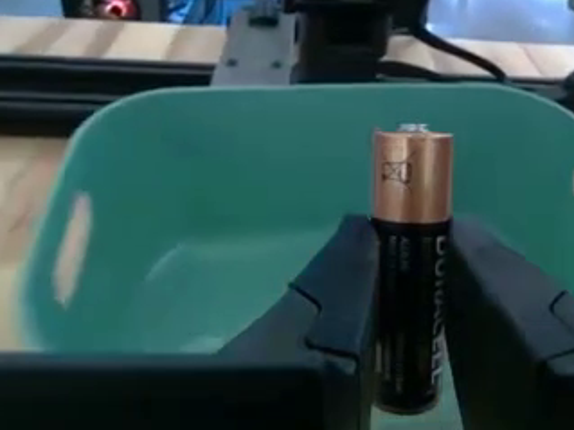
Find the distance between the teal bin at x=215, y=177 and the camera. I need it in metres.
0.264

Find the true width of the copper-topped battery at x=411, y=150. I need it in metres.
0.013

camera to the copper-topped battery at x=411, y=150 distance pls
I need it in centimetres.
9.9

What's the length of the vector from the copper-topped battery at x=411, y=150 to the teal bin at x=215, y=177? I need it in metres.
0.181

